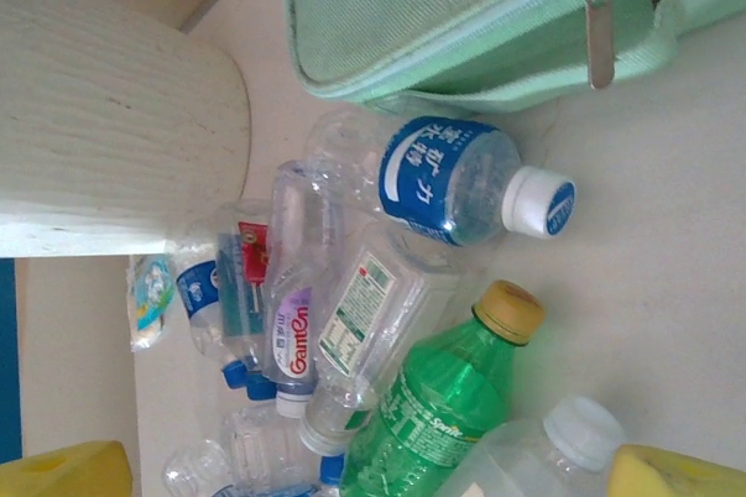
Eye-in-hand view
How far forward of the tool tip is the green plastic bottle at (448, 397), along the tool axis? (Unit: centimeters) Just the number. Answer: 11.9
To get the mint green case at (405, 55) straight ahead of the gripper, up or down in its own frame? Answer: up
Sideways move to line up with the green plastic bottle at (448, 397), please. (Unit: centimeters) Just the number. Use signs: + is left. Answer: -3.9
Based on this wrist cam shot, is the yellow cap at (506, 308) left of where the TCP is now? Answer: no
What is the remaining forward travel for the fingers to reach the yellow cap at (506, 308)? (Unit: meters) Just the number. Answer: 0.130
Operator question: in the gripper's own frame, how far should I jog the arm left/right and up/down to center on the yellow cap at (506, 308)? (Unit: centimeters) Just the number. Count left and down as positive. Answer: -6.4, 3.6
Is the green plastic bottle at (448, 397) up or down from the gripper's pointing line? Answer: down
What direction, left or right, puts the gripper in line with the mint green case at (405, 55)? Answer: right
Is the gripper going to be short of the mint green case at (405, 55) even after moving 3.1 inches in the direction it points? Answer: yes
